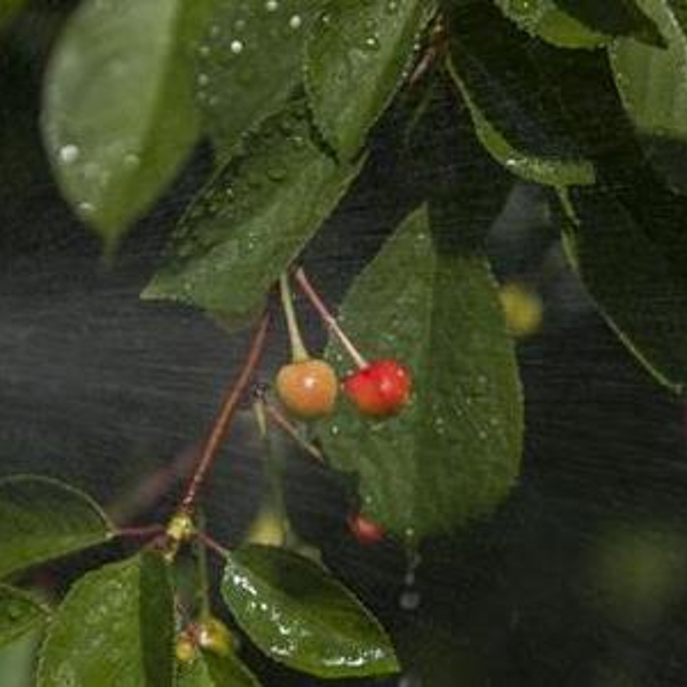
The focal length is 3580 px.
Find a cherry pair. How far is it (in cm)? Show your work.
Pixel: (321, 378)
Edge pixels: (280, 291), (395, 413)
Size in the image = sqrt((395 - 280)**2 + (413 - 291)**2) = 168 px
Real size ~ 3.8 cm
Distance from the camera = focal length * real size / size in the image = 3580 * 3.8 / 168 = 81.0 cm
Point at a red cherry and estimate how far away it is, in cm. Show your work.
Pixel: (378, 388)
Edge pixels: (346, 395), (411, 381)
Size in the image = sqrt((411 - 346)**2 + (395 - 381)**2) = 66 px
Real size ~ 1.5 cm
Distance from the camera = focal length * real size / size in the image = 3580 * 1.5 / 66 = 81.4 cm
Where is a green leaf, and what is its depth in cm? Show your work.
Pixel: (449, 383)
Edge pixels: (431, 534), (463, 182)
Size in the image = sqrt((463 - 431)**2 + (534 - 182)**2) = 353 px
Real size ~ 8.0 cm
Distance from the camera = focal length * real size / size in the image = 3580 * 8.0 / 353 = 81.1 cm
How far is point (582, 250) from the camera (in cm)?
78.9
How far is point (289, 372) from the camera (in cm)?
81.0
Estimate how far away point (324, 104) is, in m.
0.780
